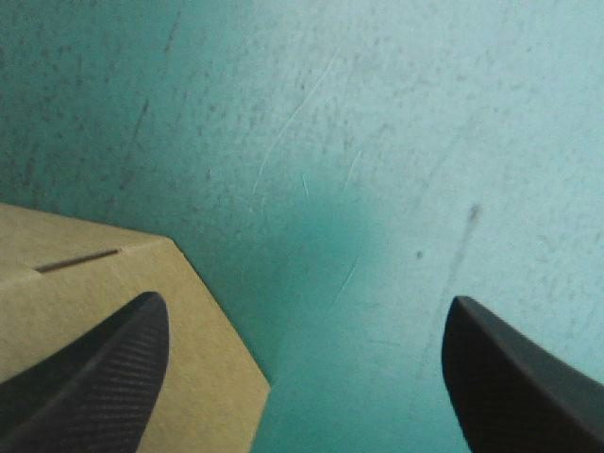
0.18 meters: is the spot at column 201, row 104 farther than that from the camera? yes
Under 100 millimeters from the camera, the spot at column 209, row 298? no
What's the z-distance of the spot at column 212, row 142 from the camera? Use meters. 0.266
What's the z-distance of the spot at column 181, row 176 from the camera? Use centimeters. 26.7
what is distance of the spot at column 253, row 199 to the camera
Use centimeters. 26.6
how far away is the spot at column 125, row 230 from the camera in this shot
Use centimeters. 26.1
